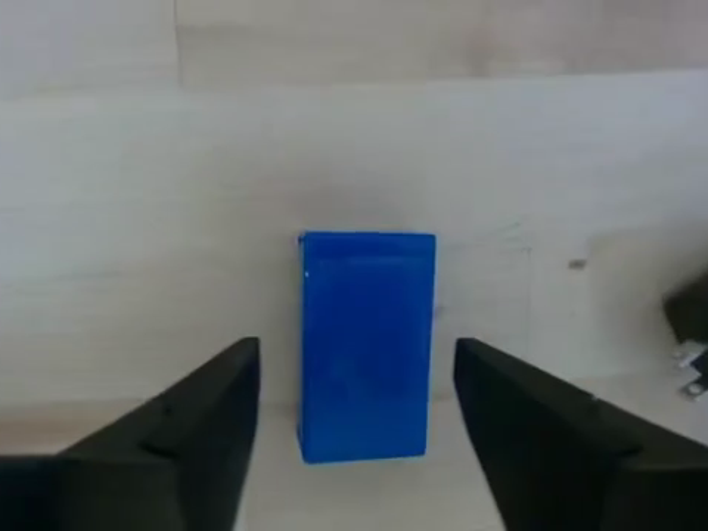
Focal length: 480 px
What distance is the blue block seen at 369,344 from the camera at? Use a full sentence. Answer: Along the camera's viewing axis, the blue block seen at 369,344 is 113 mm out.
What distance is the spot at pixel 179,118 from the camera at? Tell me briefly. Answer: The spot at pixel 179,118 sits 121 mm from the camera.
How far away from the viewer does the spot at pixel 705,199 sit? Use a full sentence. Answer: The spot at pixel 705,199 appears at a camera distance of 160 mm.
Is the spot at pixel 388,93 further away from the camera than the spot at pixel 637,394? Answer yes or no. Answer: No
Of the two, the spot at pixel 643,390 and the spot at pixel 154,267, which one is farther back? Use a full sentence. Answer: Of the spot at pixel 643,390 and the spot at pixel 154,267, the more remote from the camera is the spot at pixel 643,390.
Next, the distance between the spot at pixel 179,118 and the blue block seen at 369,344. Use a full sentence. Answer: Between the spot at pixel 179,118 and the blue block seen at 369,344, the distance is 75 mm.
